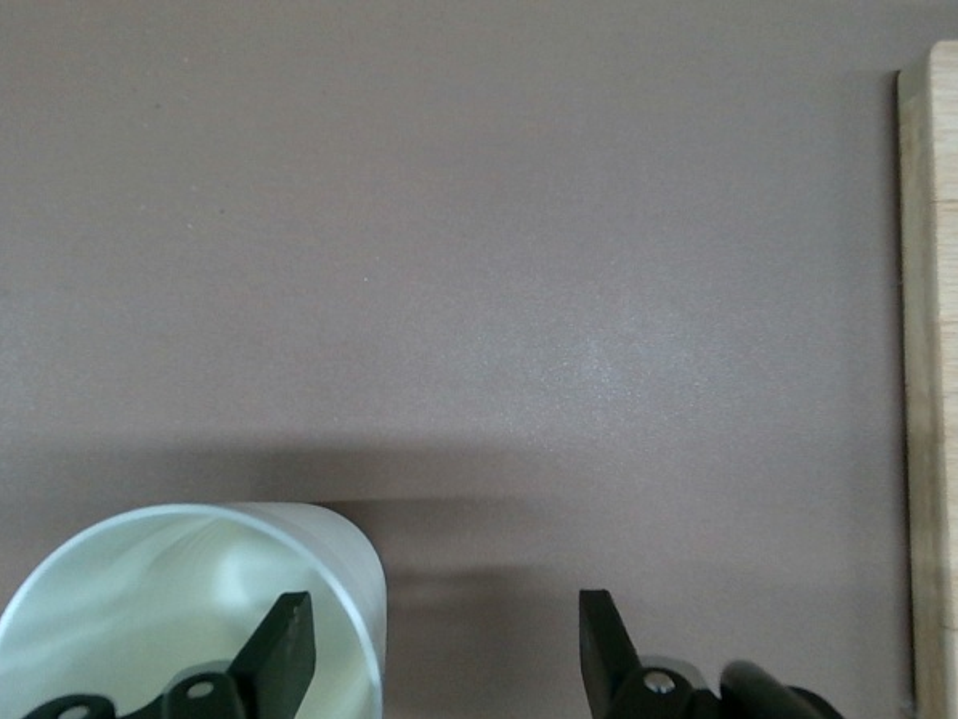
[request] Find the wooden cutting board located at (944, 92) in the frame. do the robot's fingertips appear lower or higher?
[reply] Lower.
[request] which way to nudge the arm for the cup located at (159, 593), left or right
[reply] Left.
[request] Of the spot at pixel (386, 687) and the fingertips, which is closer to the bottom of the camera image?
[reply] The spot at pixel (386, 687).
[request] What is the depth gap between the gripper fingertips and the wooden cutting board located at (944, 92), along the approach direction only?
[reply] 4.5 centimetres.
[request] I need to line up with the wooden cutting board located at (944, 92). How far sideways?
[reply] Right 15.7 centimetres.
